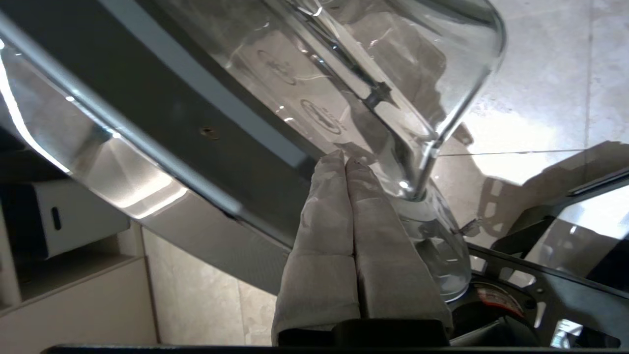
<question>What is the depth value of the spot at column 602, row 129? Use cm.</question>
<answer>66.6 cm.</answer>
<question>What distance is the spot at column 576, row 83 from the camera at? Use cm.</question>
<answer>67.3 cm.</answer>
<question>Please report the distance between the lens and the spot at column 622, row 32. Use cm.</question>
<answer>63.6 cm.</answer>
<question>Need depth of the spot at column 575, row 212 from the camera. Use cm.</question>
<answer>51.7 cm.</answer>
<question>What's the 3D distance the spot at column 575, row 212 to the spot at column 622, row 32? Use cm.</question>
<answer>41.3 cm.</answer>
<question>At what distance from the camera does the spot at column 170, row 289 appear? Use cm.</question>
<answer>139.7 cm.</answer>
